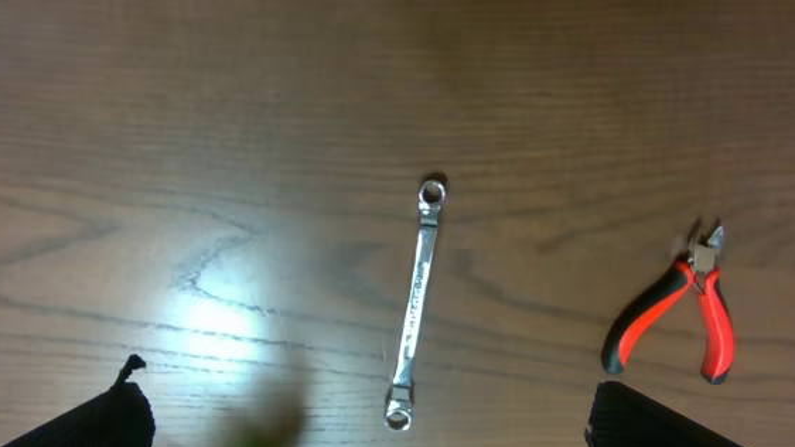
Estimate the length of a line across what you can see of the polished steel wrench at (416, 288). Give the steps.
Real size ≈ 17.0 cm
Endpoints: (396, 429), (433, 179)
Size in the image = √((433 - 396)² + (429 - 179)²) = 253 px
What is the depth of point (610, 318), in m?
0.29
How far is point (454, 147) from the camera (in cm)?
26.6
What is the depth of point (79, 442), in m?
0.07
